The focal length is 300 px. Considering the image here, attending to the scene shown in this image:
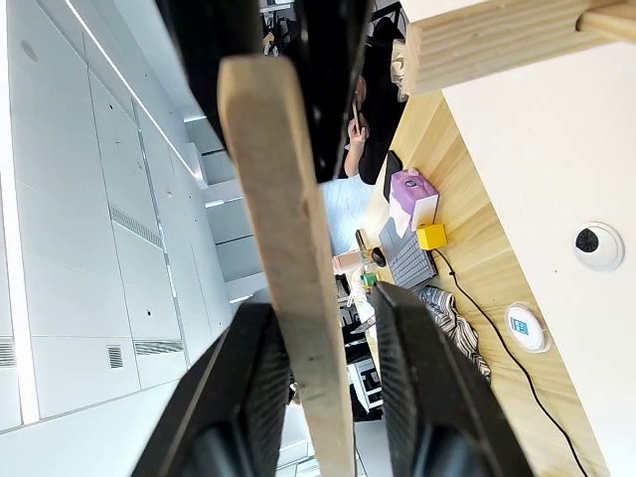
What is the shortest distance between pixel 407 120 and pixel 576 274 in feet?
1.709

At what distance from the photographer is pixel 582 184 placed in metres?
0.356

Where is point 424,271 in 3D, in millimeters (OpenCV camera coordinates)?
(281, 27, 880)

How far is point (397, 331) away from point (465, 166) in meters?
0.607

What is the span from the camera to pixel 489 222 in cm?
56.4

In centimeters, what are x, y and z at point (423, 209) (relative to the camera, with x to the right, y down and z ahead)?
(22.7, -12.7, 71.8)

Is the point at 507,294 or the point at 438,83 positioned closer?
the point at 438,83

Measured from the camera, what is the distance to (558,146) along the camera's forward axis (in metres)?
0.370

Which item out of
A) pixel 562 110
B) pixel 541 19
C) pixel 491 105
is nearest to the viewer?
pixel 541 19

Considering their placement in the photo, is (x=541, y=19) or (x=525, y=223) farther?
(x=525, y=223)

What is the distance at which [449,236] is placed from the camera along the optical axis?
70.9 cm

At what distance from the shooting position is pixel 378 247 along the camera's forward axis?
4.221 ft

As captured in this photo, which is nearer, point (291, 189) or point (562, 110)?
point (291, 189)

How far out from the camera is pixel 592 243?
36.4 centimetres

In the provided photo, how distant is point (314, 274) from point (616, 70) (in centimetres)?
40.2

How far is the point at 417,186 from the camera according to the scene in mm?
713

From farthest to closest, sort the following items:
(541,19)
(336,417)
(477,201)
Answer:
(477,201), (541,19), (336,417)

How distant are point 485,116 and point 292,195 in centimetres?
52.7

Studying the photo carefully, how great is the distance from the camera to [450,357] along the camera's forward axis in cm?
6.2

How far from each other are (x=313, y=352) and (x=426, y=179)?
737mm

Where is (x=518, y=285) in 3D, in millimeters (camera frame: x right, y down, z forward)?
(335, 41, 536)

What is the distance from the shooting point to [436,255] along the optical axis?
0.801 metres

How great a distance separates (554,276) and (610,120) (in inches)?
8.44
